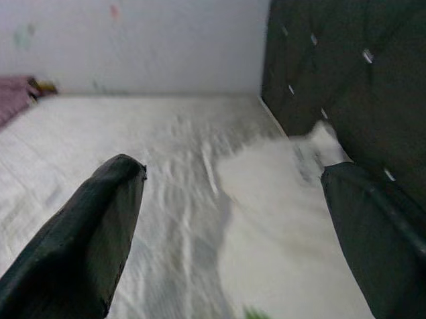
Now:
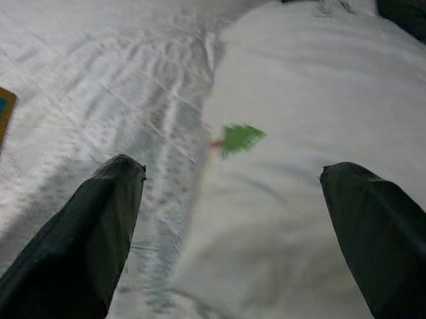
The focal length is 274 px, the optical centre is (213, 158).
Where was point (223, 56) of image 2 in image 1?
[230, 217]
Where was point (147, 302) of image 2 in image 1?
out of view
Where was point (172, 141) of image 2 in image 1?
[193, 287]
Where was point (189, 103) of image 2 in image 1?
[201, 238]
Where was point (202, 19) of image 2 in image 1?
[197, 127]
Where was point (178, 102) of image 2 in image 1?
[191, 237]
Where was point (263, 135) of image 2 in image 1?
out of view
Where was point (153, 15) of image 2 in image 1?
[153, 127]
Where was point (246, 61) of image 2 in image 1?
[252, 236]
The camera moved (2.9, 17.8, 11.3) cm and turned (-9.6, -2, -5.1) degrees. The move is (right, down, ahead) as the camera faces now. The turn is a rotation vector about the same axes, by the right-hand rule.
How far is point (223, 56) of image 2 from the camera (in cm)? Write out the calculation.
In image 1: (230, 217)
Lens distortion: small
Without the rotation = (230, 217) rotated by (9.6, 2, 5.1) degrees = (236, 172)
Parallax in y = 172 - 56 = 116 px
Pixels from centre = 172 - 158 = 14 px
Depth = (focal length * move down - pixels from centre * move ahead) / parallax = (274 * 17.8 - 14 * 11.3) / 116 = (4877.2 - 158.2) / 116 = 4719 / 116 = 40.7 cm
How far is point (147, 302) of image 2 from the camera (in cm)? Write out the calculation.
In image 1: out of view, so can't triangulate
Depth ≈ 25.4 cm
